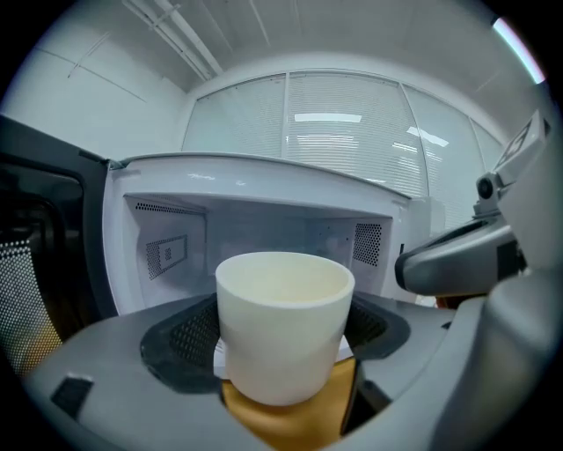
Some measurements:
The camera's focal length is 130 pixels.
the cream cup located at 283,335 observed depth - 0.04 meters
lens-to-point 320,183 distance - 0.11 meters
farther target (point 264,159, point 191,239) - point 191,239
